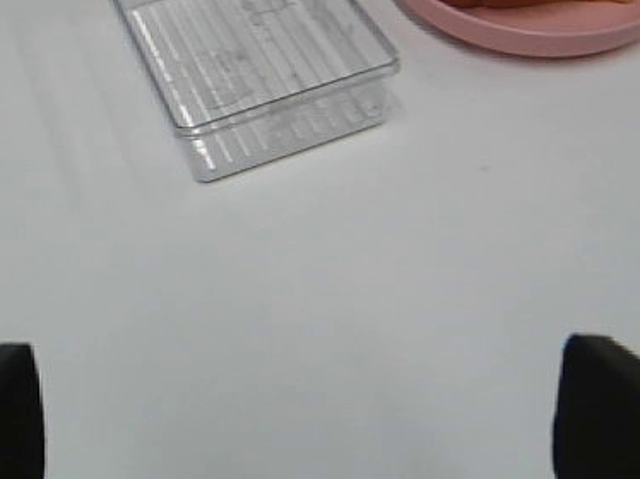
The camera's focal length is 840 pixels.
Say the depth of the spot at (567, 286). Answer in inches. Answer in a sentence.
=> The range from the camera to the spot at (567, 286) is 16.8 inches.
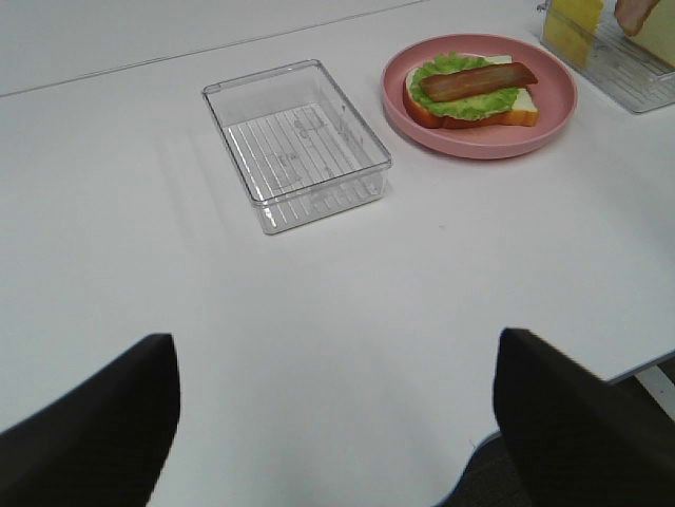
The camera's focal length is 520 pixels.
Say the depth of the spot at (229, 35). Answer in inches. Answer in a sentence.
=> The range from the camera to the spot at (229, 35) is 28.1 inches.
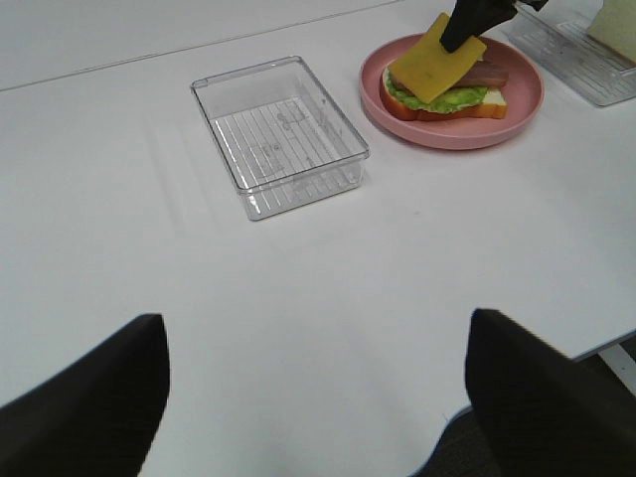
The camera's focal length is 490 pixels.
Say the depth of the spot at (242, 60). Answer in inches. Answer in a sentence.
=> The range from the camera to the spot at (242, 60) is 26.2 inches.
